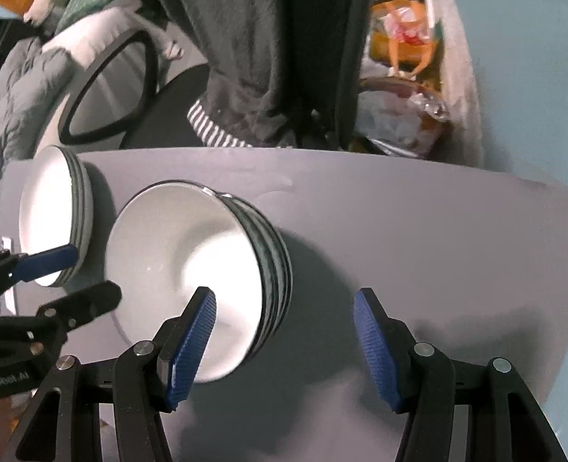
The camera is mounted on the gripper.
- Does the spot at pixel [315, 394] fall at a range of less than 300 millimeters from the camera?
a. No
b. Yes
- b. Yes
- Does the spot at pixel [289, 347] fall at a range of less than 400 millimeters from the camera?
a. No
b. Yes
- b. Yes
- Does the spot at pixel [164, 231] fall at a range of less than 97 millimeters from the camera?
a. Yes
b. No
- b. No
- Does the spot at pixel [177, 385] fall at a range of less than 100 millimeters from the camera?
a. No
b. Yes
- b. Yes
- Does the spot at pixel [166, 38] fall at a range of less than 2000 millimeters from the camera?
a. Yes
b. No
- a. Yes
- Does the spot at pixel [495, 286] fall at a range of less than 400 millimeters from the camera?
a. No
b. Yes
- b. Yes
